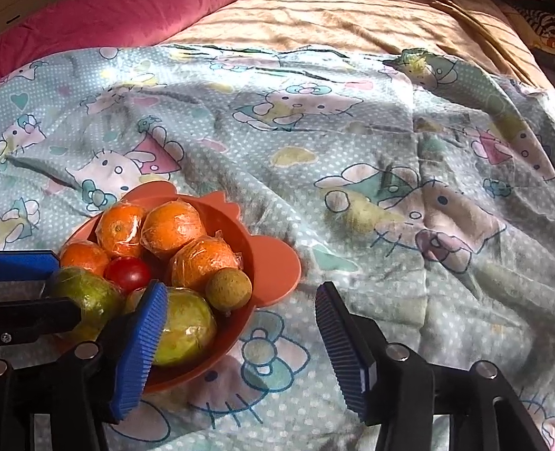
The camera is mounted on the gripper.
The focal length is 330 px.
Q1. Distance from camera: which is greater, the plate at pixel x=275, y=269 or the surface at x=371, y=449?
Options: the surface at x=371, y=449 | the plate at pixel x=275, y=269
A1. the plate at pixel x=275, y=269

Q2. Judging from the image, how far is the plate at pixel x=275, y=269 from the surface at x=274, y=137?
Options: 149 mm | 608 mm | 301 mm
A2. 149 mm

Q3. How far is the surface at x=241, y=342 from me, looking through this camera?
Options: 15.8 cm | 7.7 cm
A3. 15.8 cm

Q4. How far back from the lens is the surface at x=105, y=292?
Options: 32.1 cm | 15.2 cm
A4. 15.2 cm

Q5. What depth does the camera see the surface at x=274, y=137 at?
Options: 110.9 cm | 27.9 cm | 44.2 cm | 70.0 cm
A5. 27.9 cm

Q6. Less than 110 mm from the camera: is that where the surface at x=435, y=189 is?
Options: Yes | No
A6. No

